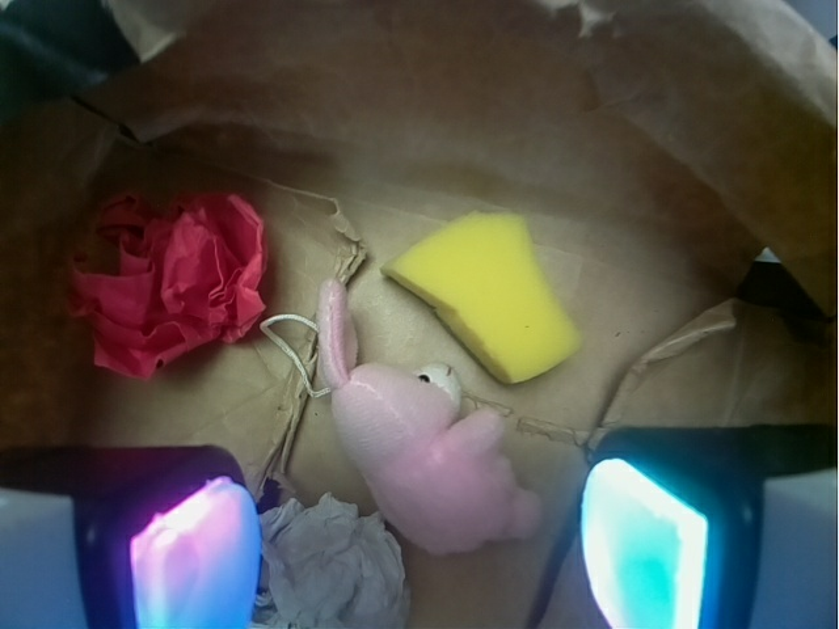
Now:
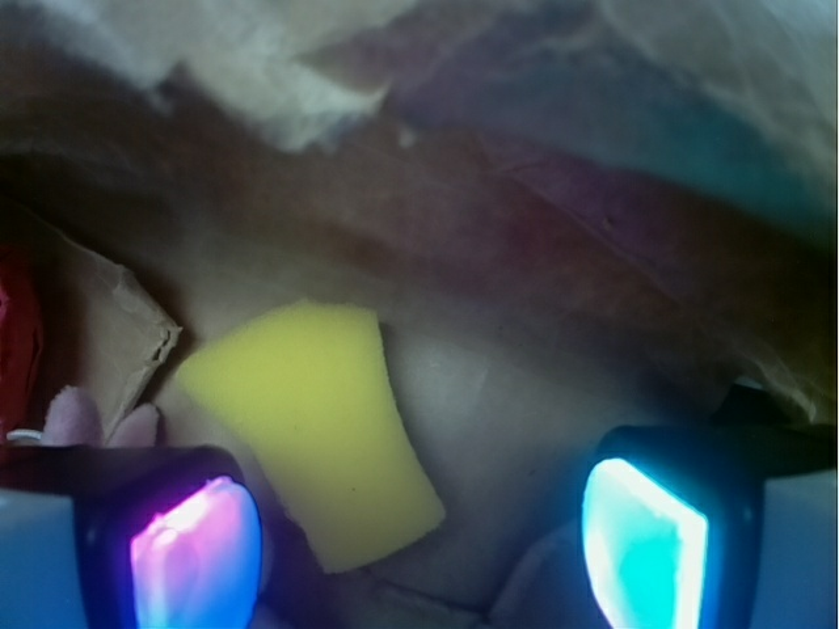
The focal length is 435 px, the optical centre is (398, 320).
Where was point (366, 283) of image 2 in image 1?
[490, 208]
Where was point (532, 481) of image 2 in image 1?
[619, 340]
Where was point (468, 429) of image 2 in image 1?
[572, 306]
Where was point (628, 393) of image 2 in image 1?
[679, 274]
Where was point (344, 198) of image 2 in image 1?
[478, 146]
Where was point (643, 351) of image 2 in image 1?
[687, 244]
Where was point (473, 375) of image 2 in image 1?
[572, 268]
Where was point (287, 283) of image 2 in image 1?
[433, 212]
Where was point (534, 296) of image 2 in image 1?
[611, 209]
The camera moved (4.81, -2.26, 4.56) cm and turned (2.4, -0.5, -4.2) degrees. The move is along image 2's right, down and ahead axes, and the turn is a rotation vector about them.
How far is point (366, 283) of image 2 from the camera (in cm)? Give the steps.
In image 1: (490, 208)
Lens distortion: small
With the camera's turn undone = (490, 208) rotated by (-2.4, 0.5, 4.2) degrees = (500, 234)
Parallax in x = 500 - 366 = 134 px
Pixels from centre = 500 - 398 = 102 px
Depth = (focal length * move right - pixels from centre * move ahead) / parallax = (435 * 4.81 - 102 * 4.56) / 134 = (2092.35 - 465.12) / 134 = 1627.23 / 134 = 12.1 cm
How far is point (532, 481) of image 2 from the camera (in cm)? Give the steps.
In image 1: (619, 340)
Lens distortion: small
With the camera's turn undone = (619, 340) rotated by (-2.4, 0.5, 4.2) degrees = (622, 375)
Parallax in y = 375 - 481 = -106 px
Pixels from centre = 375 - 320 = 55 px
Depth = (focal length * move down - pixels from centre * move ahead) / parallax = (435 * (-2.26) - 55 * 4.56) / (-106) = (-983.1 - 250.8) / (-106) = -1233.9 / (-106) = 11.6 cm
